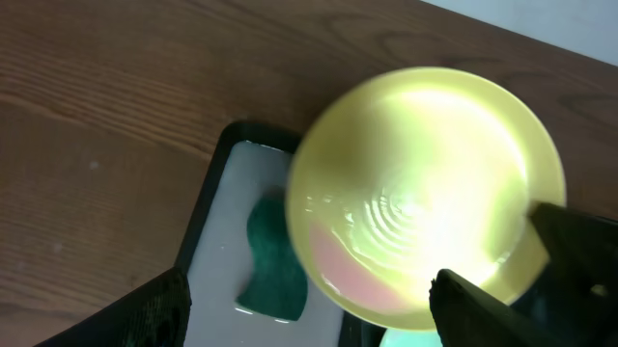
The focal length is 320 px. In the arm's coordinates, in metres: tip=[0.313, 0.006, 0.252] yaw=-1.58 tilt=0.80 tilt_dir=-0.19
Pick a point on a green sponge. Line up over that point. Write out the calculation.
Green sponge: pixel (273, 297)
Going straight down, the gripper lands at: (268, 280)
Gap right in the picture ≈ 0.006 m
Gap up in the picture ≈ -0.016 m
Picture right, in the arm's axes = (cos(yaw), sin(yaw)) = (cos(-1.58), sin(-1.58)) = (-0.009, -1.000)
Picture up, in the arm's axes = (-sin(yaw), cos(yaw)) = (1.000, -0.009)
Move = gap right × picture right + gap up × picture up = 0.006 × (-0.009, -1.000) + (-0.016) × (1.000, -0.009) = (-0.016, -0.006) m
Target = tip + move = (0.313, 0.006) + (-0.016, -0.006) = (0.297, 0.000) m
Distance to move = √((-0.016)² + (-0.006)²) = 0.017 m
Lined up to begin with (within 0.02 m)? 0.017 < 0.02, so yes
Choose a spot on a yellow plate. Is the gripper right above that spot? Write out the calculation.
Yellow plate: pixel (426, 164)
Going straight down, the gripper lands at: (268, 280)
Gap right in the picture ≈ 0.100 m
Gap up in the picture ≈ 0.079 m
Picture right, in the arm's axes = (cos(yaw), sin(yaw)) = (cos(-1.58), sin(-1.58)) = (-0.009, -1.000)
Picture up, in the arm's axes = (-sin(yaw), cos(yaw)) = (1.000, -0.009)
Move = gap right × picture right + gap up × picture up = 0.100 × (-0.009, -1.000) + 0.079 × (1.000, -0.009) = (0.078, -0.101) m
Target = tip + move = (0.313, 0.006) + (0.078, -0.101) = (0.391, -0.095) m
Distance to move = √(0.078² + (-0.101)²) = 0.128 m
Lined up (within 0.02 m)? 0.128 ≥ 0.02, so no
